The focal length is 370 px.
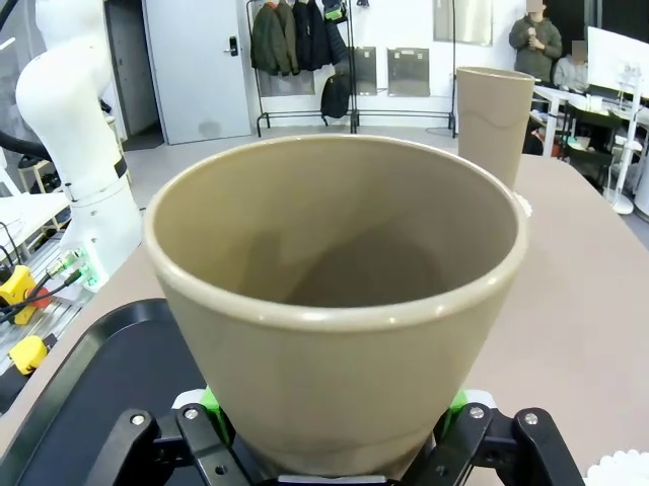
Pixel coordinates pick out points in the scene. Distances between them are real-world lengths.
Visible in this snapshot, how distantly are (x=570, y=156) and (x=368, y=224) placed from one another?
8.404 feet

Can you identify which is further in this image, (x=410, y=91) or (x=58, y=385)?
(x=410, y=91)

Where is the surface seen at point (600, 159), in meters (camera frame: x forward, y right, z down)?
(1.905, 1.837, -0.638)

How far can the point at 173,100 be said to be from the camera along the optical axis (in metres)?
3.64

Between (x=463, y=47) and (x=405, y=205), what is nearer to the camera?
(x=405, y=205)

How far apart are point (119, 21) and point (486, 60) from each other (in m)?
4.62

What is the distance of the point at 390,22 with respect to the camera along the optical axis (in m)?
3.08

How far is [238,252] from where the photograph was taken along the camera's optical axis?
0.11 meters

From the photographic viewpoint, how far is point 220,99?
3.59 metres

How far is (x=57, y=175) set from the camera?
2244 millimetres

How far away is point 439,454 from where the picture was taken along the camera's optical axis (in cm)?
7.8

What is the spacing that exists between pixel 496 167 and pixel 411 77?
11.646 feet

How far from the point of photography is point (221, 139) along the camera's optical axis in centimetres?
379.2

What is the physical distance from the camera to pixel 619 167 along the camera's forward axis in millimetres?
1963

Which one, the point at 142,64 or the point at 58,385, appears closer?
the point at 58,385

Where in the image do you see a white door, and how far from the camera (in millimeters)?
(192, 67), 3405 millimeters

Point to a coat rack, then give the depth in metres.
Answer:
(352, 76), 3.335 metres

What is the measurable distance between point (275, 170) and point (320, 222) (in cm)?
2.4

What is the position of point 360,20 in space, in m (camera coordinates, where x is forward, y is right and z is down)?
(3.117, 0.344, -2.324)
